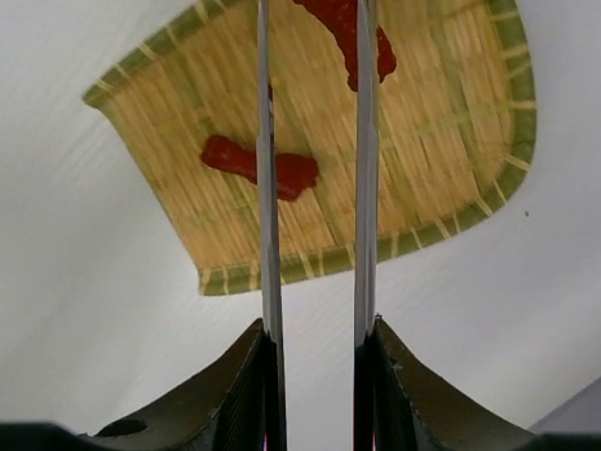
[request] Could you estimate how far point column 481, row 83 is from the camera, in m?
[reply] 0.267 metres.
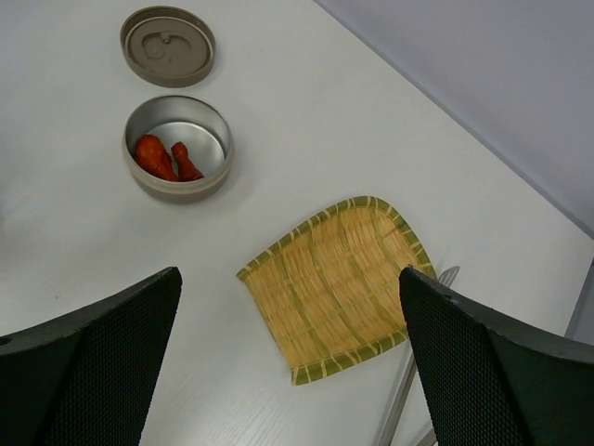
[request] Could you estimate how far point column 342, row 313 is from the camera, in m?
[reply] 0.405 metres.
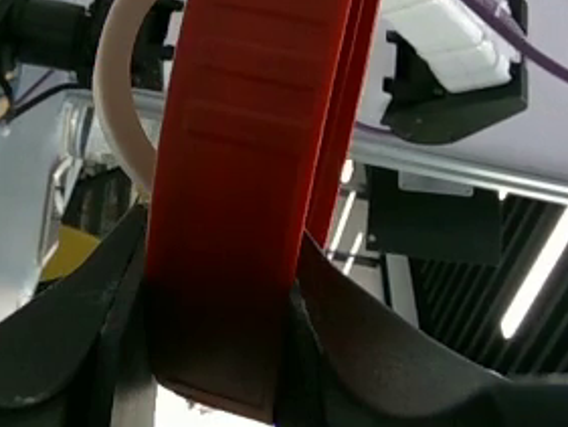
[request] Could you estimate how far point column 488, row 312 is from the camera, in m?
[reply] 4.375 metres.
